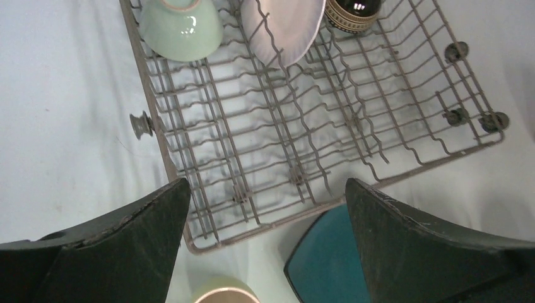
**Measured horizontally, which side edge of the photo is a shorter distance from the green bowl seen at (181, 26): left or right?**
left

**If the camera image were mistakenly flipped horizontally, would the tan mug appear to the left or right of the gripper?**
right

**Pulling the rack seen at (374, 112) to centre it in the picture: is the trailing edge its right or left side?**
right

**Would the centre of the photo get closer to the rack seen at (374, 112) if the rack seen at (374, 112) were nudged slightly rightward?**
no

